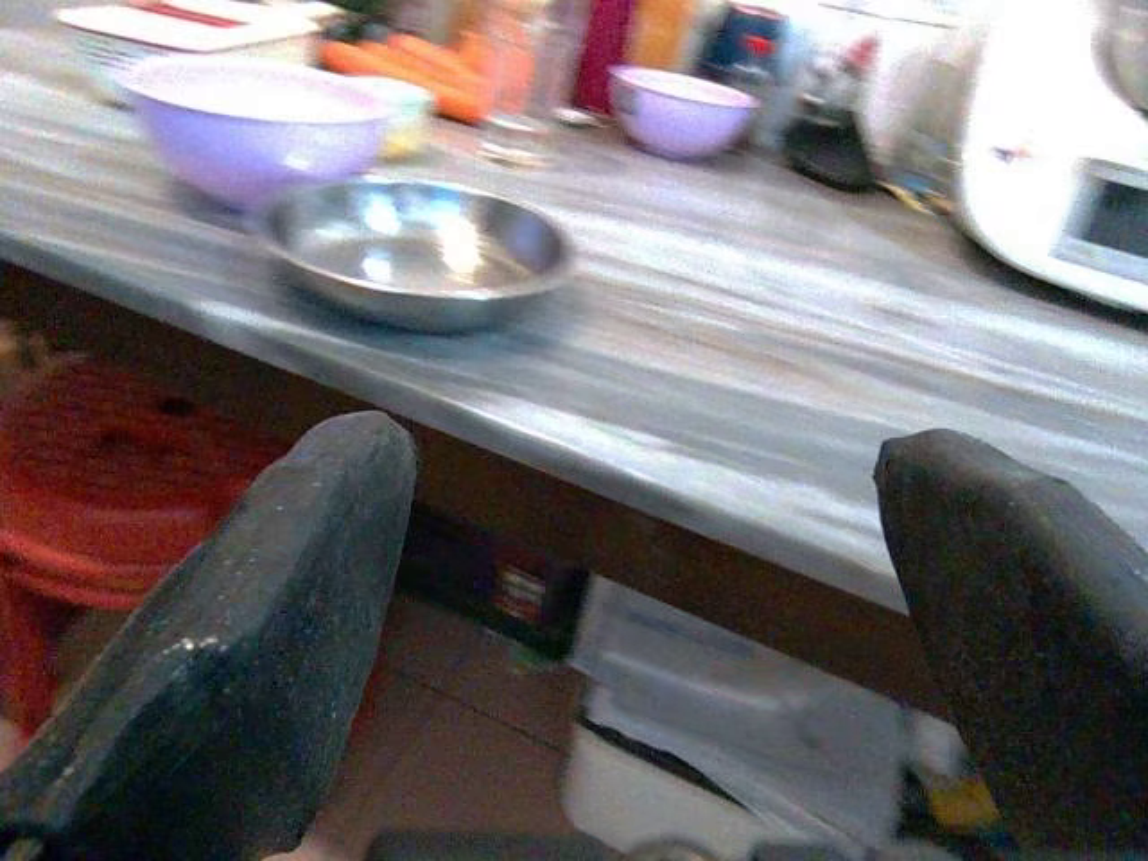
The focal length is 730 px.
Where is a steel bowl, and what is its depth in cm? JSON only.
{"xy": [413, 255], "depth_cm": 38.2}
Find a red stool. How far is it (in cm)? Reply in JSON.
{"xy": [121, 474], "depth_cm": 58.6}
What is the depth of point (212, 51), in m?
0.509
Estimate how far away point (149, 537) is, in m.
0.573
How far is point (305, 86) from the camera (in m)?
0.454
